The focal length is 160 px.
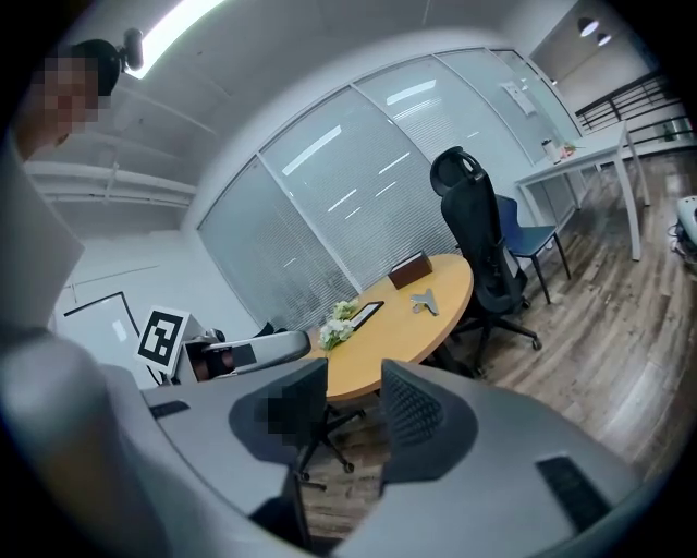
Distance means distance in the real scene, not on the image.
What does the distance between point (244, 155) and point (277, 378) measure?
201.0 cm

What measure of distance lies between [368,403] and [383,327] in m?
1.093

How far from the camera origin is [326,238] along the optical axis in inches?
52.14

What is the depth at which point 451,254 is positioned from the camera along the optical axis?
74.5 centimetres

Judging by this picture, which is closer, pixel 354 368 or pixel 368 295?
pixel 354 368

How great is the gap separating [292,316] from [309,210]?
3.220 feet

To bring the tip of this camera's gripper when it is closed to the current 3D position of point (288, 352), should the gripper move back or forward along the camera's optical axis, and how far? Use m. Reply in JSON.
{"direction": "forward", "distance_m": 0.044}

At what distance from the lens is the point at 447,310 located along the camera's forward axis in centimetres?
41.6

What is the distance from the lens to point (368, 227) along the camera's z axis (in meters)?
1.268

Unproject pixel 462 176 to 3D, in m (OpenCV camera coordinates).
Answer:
(0.494, -0.458, 0.579)

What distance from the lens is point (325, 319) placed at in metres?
1.483

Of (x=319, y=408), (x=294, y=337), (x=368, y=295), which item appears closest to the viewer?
(x=319, y=408)

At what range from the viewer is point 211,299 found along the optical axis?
1473mm

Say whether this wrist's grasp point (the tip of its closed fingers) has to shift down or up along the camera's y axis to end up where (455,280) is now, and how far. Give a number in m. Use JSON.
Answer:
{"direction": "up", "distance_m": 0.048}

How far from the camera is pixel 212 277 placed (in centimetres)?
146.9

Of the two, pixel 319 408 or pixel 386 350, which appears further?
pixel 386 350

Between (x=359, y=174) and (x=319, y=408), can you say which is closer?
(x=319, y=408)

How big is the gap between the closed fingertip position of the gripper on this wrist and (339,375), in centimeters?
44.6

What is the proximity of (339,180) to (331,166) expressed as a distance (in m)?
0.145

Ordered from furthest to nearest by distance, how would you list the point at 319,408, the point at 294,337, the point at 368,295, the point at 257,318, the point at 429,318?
the point at 257,318, the point at 368,295, the point at 429,318, the point at 294,337, the point at 319,408

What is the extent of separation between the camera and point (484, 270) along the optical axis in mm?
681

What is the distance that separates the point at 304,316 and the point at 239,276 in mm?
800

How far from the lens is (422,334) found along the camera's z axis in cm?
40.3

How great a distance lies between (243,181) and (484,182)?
190.4 centimetres

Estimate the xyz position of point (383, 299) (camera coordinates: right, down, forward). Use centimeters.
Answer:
(17.3, 10.6, 85.3)

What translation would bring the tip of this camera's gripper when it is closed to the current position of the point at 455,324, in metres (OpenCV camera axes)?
(0.275, 0.063, 0.267)

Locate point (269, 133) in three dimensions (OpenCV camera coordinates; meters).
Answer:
(-0.782, -1.397, 1.175)
